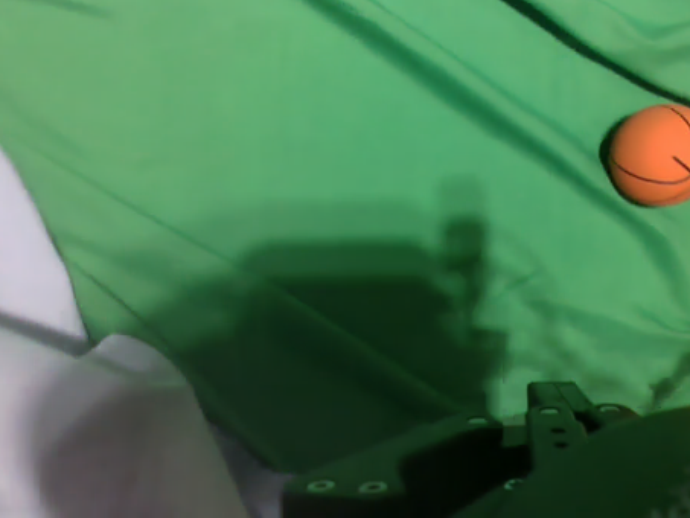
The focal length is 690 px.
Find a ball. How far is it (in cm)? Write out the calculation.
Pixel: (664, 142)
Edges: (663, 105), (663, 204)
Size in the image = 204 − 105 = 99 px
True size ≈ 5.6 cm
Distance from the camera = focal length × true size / size in the image = 690 × 5.6 / 99 = 39.0 cm
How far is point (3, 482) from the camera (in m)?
0.29
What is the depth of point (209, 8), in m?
0.36
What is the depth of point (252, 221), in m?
0.39
